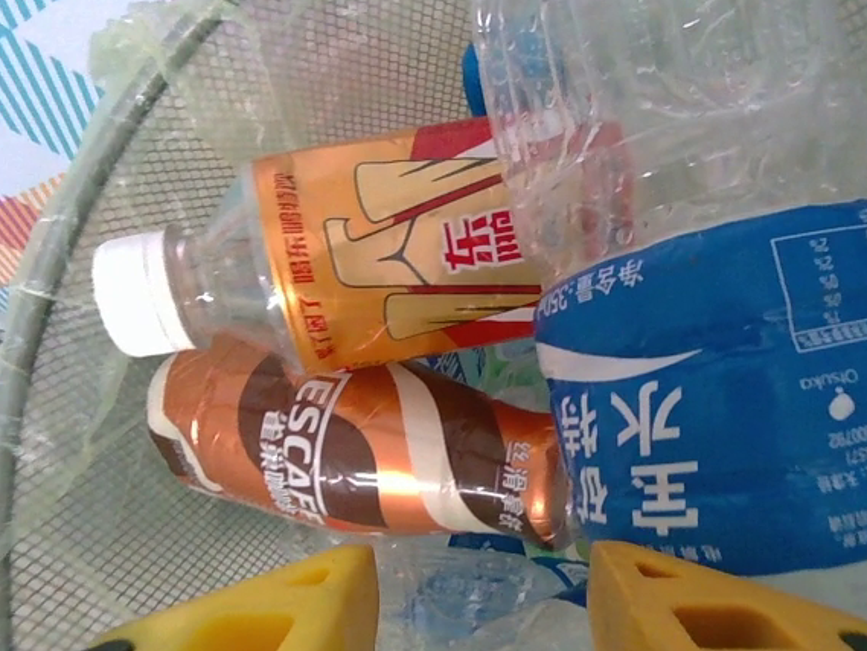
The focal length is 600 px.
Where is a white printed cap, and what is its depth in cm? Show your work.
Location: (131, 287)
Endpoints: (122, 239), (152, 353)
Size in the image = √((152 − 122)² + (353 − 239)²) = 118 px
Physical size ≈ 2.9 cm
Distance = focal length × physical size / size in the image = 600 × 2.9 / 118 = 14.7 cm
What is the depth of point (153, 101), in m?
0.180
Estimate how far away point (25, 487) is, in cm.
17.8
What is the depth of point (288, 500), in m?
0.170
